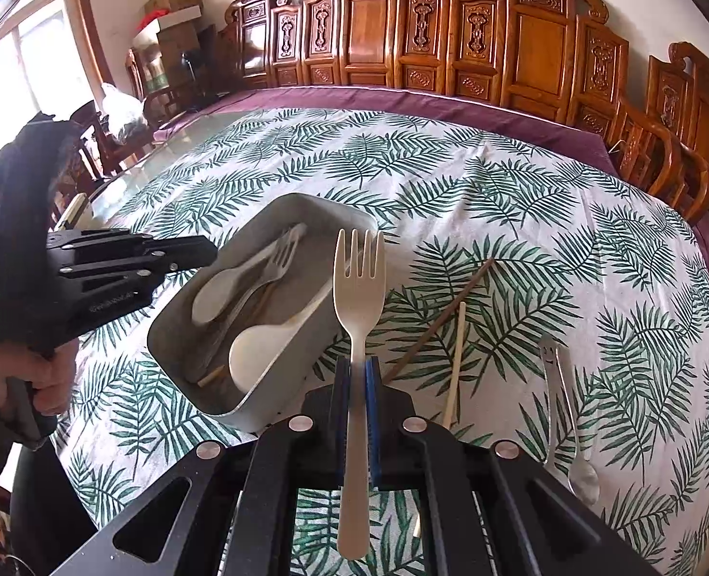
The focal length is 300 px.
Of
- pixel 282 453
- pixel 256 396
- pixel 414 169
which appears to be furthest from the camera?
pixel 414 169

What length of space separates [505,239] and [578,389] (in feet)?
0.584

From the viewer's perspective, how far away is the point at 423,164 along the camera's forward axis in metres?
0.400

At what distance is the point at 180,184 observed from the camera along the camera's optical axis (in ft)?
1.512

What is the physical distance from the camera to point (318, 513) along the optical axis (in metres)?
0.161

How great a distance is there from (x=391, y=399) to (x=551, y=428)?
17.5cm

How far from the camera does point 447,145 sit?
0.435 m

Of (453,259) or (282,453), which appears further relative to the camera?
(453,259)

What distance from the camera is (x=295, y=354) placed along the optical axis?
0.198 meters

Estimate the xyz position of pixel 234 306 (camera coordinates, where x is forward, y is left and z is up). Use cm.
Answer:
(26.4, 11.3, -1.7)

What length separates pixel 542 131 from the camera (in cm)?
70.5

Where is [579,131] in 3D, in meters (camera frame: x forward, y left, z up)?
(0.715, -0.796, 0.561)

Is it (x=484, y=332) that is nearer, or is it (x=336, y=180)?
(x=484, y=332)

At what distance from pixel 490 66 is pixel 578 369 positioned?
3.642 feet

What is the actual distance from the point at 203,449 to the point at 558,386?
0.814ft

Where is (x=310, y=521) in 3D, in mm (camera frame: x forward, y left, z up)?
(158, 31, -162)

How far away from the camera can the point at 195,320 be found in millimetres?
241

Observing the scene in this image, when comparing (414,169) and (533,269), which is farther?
(414,169)

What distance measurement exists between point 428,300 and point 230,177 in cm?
38.5

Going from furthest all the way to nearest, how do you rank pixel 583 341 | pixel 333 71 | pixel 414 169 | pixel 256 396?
1. pixel 333 71
2. pixel 414 169
3. pixel 583 341
4. pixel 256 396

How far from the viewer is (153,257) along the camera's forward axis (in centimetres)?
14.8

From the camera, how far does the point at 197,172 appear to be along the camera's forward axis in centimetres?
48.5

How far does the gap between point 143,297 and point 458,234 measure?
0.292 m
